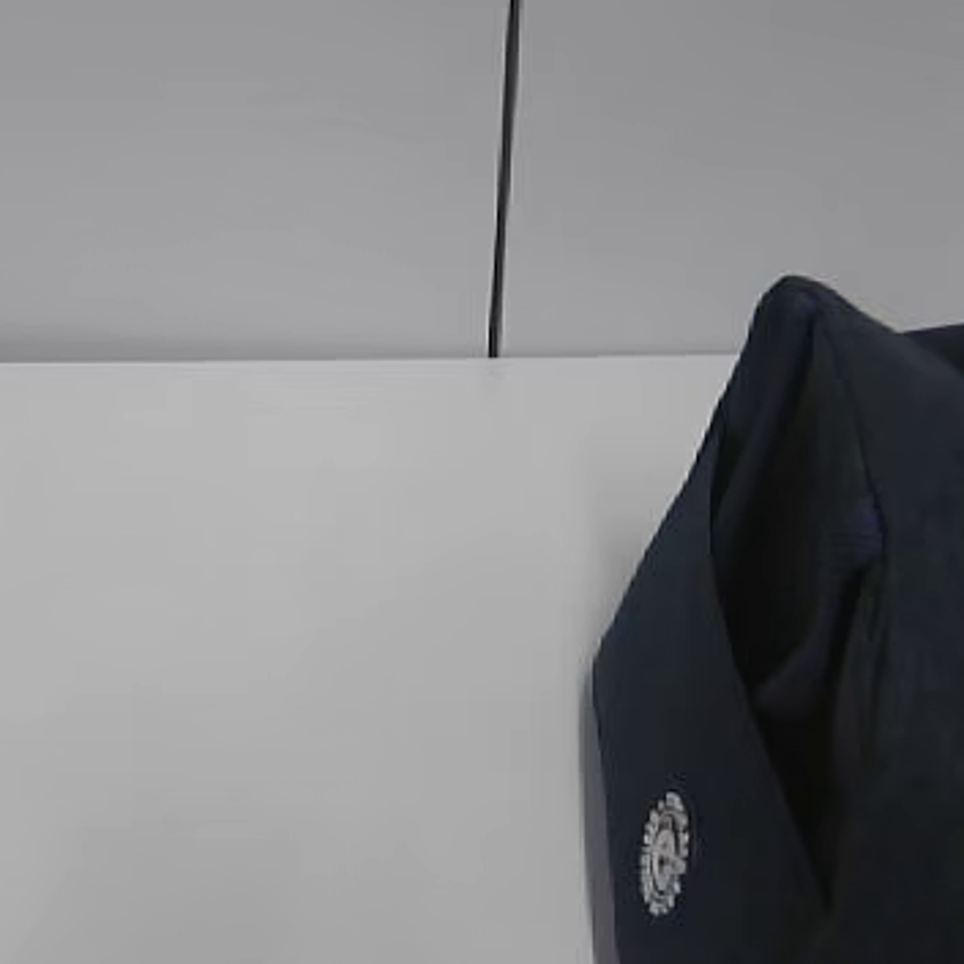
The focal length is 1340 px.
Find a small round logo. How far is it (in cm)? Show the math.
Position in the image: (664, 856)
Edges: (664, 796), (664, 916)
Size in the image = 916 - 796 = 120 px
Real size ≈ 3.6 cm
Distance = focal length · real size / size in the image = 1340 · 3.6 / 120 = 40.2 cm
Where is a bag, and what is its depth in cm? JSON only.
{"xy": [916, 727], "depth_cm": 30.5}
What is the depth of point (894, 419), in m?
0.34
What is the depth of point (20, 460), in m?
0.65
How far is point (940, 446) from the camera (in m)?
0.33
